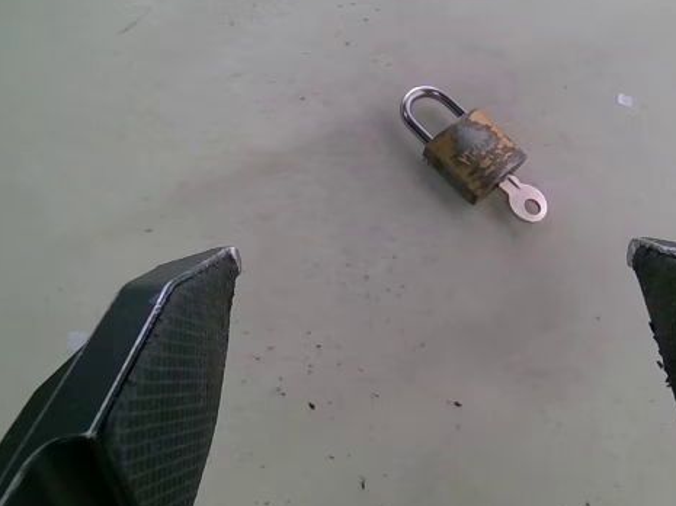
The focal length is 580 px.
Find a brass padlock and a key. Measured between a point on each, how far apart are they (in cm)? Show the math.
Brass padlock: at (473, 154), depth ≈ 17.8 cm
Key: at (521, 199), depth ≈ 18.2 cm
Difference in the image plane ≈ 2.1 cm
Depth difference = 18.2 − 17.8 = 0.4 cm
Straight-line distance = √(difference in the image plane² + depth difference²) = √(2.1² + 0.4²) = 2.1 cm
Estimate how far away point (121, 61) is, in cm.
18.6
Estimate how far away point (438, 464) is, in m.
0.144
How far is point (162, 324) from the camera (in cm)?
7.0
